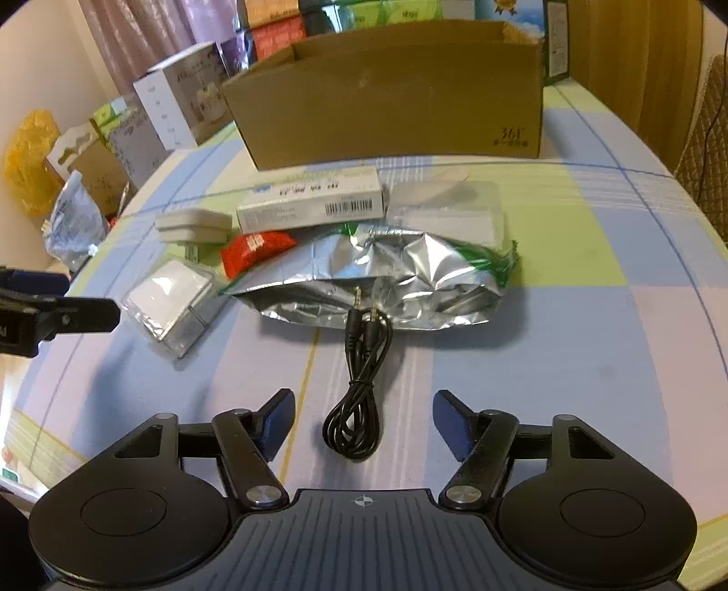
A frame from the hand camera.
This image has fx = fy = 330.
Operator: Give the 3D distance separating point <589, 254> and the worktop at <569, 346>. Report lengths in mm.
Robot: 88 mm
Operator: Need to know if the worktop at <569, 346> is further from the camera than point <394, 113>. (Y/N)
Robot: N
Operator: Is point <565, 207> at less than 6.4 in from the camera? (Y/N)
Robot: N
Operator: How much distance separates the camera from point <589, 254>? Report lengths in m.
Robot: 0.219 m
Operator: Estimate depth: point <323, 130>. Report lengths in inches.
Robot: 13.0 in
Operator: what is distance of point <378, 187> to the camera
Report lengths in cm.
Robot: 26.2 cm
